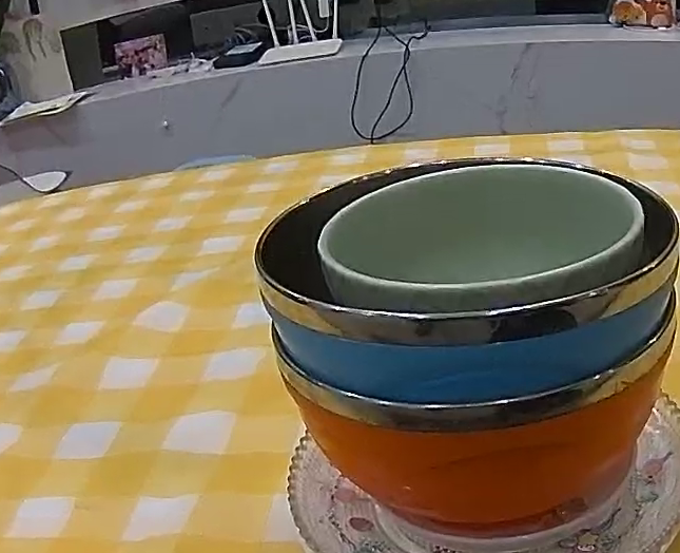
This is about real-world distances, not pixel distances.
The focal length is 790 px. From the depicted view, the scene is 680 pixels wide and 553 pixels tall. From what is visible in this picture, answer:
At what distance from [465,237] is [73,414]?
0.860ft

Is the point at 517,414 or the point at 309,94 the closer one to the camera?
the point at 517,414

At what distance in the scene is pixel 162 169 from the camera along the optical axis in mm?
1900

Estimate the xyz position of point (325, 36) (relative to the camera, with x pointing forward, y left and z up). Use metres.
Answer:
(1.881, 0.052, 0.588)

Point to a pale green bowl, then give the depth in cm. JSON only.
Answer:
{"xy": [483, 241], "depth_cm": 22.2}

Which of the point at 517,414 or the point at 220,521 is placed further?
the point at 220,521

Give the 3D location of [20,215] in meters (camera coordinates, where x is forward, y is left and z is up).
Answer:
(0.732, 0.315, 0.068)

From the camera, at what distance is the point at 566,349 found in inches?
6.27

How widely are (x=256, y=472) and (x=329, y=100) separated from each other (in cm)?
151.7

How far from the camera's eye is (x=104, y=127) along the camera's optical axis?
187.8 centimetres

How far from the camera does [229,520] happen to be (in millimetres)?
302

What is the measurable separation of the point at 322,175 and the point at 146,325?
0.231m

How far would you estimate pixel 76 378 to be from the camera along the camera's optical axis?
431mm

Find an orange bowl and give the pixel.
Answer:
[472,462]

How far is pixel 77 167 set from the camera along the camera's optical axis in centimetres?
193.4

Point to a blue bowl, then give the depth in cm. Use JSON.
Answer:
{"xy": [462, 364], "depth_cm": 16.0}

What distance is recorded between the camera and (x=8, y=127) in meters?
1.921

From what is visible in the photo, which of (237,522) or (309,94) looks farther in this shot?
(309,94)

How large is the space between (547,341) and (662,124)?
1.672 m

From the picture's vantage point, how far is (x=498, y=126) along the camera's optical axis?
172.5 cm
